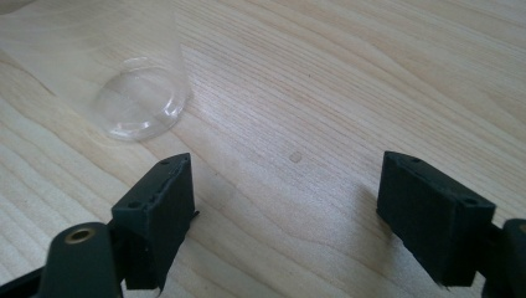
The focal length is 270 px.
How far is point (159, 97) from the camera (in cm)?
12.9
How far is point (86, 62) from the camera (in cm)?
14.2
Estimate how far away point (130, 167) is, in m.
0.111
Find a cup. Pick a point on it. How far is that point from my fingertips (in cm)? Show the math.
Where the fingertips would meet: at (283, 169), depth ≈ 11.2 cm
Cup: at (97, 46), depth ≈ 14.9 cm
Ahead = object depth - fingertip depth = 14.9 - 11.2 = 3.7 cm
Right of the fingertips ≈ -10.1 cm
Down from the fingertips ≈ -6.6 cm
Distance = sqrt(ahead^2 + right^2 + down^2) = sqrt(3.7^2 + (-10.1)^2 + (-6.6)^2) = 12.6 cm
